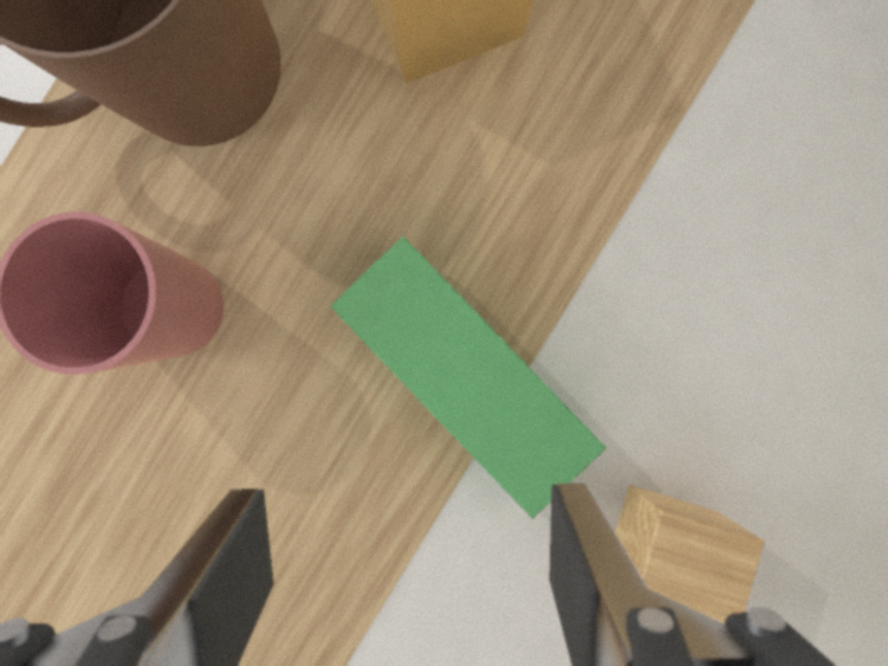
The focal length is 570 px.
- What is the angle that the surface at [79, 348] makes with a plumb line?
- around 4°
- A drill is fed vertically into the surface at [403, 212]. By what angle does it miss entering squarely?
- around 0°
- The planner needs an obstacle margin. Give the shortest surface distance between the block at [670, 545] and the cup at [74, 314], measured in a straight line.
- around 8.0 in
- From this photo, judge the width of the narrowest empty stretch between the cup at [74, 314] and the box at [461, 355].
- around 2.1 in
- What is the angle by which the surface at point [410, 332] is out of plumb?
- around 90°
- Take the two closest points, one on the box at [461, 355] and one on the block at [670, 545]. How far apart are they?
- around 1.1 in
